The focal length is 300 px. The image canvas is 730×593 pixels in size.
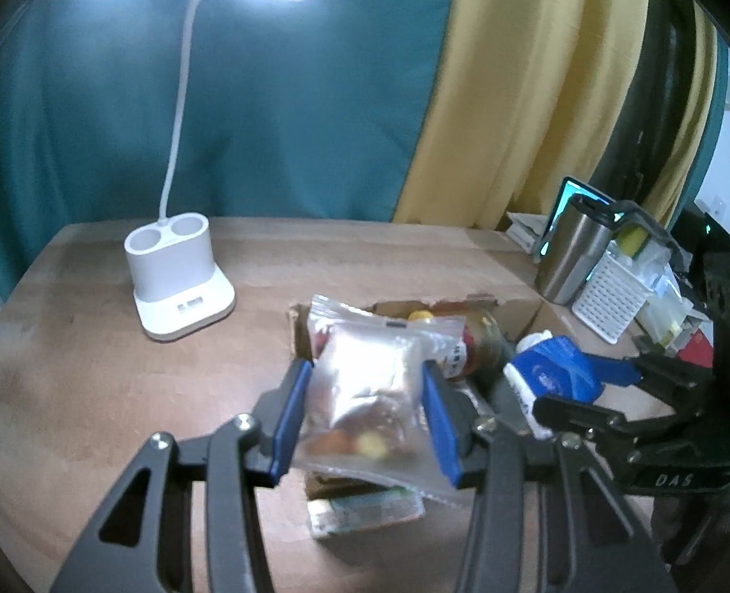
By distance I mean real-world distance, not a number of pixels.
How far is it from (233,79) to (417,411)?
1.283ft

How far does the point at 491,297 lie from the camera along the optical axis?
0.826ft

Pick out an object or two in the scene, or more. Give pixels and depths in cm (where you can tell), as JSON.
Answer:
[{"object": "small green packet", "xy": [365, 509], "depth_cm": 12.8}, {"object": "clear plastic snack bag", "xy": [367, 392]}]

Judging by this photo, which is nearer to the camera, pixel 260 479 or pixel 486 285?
pixel 260 479

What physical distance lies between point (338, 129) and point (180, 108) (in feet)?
0.74

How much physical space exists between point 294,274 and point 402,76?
29.9 cm

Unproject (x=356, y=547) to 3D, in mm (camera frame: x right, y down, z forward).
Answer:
(-5, 164, 140)

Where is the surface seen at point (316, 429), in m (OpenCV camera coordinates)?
(-0.017, 0.047, 0.095)

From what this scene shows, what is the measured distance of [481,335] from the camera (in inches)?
8.18

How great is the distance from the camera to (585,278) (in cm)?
35.5

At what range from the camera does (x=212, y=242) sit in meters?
0.35

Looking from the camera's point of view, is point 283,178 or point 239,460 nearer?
point 239,460

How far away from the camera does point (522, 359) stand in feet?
0.52

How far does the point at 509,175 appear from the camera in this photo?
48.1cm

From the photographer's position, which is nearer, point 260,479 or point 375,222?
point 260,479

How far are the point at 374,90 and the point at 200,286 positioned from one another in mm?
322

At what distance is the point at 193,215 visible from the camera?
258 millimetres

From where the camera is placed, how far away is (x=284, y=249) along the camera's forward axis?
37.2cm
